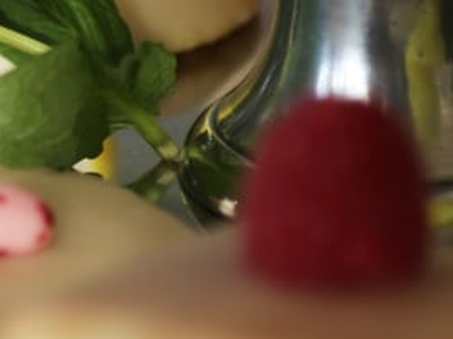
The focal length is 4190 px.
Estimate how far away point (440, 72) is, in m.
0.44
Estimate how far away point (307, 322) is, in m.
0.38
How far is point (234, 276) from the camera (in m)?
0.39
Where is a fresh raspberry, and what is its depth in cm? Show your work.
Position in the image: (336, 200)
Opposite edges: (321, 287), (355, 101)
Span in pixels = sqrt((355 - 321)^2 + (287 - 101)^2) = 189 px
Real span: about 1.7 cm
Distance = focal length * real span / span in pixels = 4190 * 1.7 / 189 = 37.7 cm
